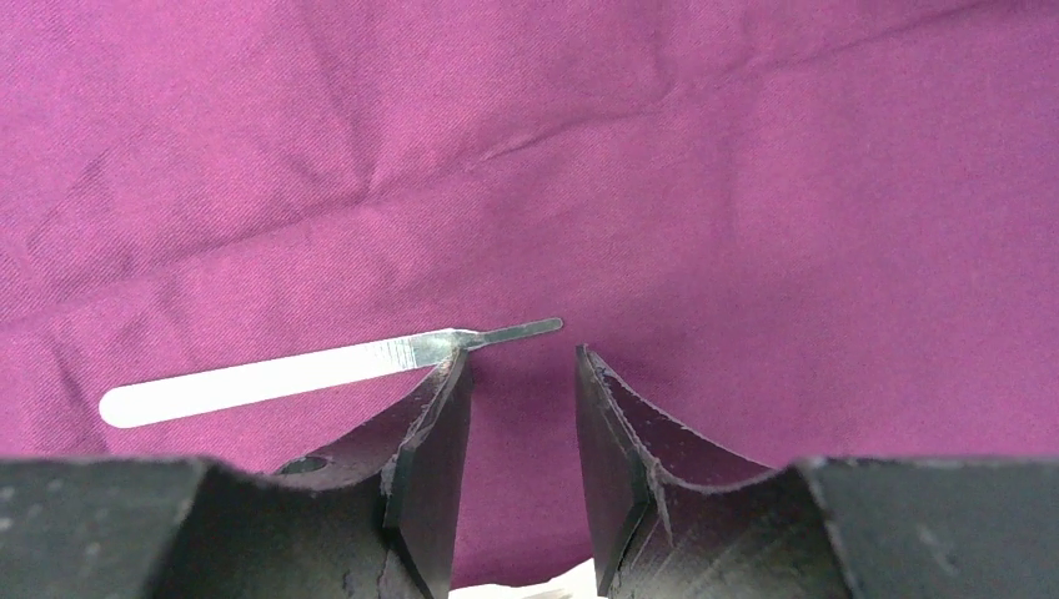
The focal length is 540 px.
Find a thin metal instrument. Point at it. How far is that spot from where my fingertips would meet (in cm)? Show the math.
Where the fingertips would meet: at (521, 362), depth ~ 15.0 cm
Thin metal instrument: at (174, 398), depth ~ 14.3 cm
Forward = object depth - fingertip depth = 14.3 - 15.0 = -0.7 cm
Right of the fingertips ~ -9.3 cm
Down from the fingertips ~ 0.9 cm
Straight-line distance = sqrt(forward**2 + right**2 + down**2) = sqrt((-0.7)**2 + (-9.3)**2 + 0.9**2) = 9.4 cm
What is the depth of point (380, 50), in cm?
14.2
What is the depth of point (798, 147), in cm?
15.6
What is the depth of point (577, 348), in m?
0.148
